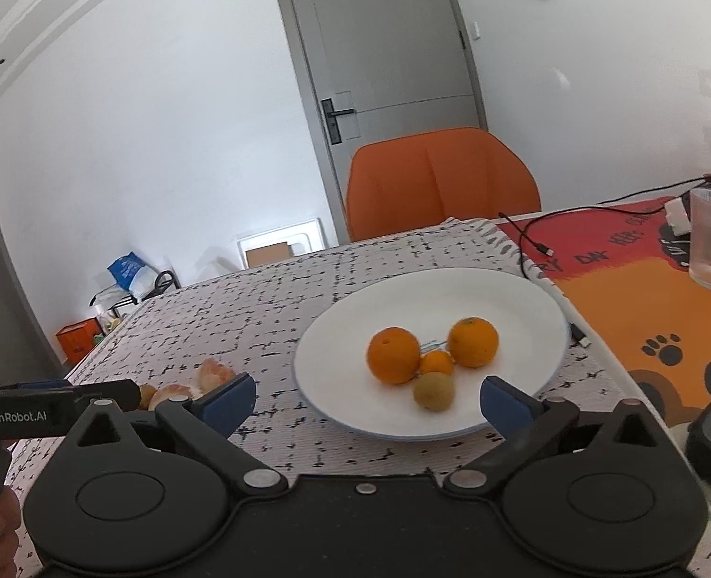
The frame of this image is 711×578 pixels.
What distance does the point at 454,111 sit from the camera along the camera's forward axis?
156.3 cm

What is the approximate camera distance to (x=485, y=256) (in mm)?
426

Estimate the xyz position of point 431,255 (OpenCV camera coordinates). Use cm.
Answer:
(10.3, -4.6, 46.9)

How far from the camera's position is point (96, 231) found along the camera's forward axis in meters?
1.795

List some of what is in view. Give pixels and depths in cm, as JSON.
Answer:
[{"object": "white plate", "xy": [521, 303], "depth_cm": 26.8}]

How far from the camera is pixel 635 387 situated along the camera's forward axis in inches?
6.81

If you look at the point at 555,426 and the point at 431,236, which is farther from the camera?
the point at 431,236

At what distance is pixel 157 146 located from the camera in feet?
5.292

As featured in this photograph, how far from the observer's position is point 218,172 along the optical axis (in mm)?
1695

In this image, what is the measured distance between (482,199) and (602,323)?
1.999ft

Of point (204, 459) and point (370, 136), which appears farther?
point (370, 136)

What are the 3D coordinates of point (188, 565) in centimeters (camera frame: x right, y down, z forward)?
(-2.4, 3.9, 3.4)

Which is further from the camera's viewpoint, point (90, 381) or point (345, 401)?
point (90, 381)

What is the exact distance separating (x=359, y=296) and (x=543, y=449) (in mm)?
276

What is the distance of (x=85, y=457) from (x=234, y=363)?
304 millimetres

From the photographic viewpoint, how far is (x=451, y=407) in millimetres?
217

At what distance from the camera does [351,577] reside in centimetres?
3.5

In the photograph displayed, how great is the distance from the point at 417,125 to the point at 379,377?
163.4 centimetres
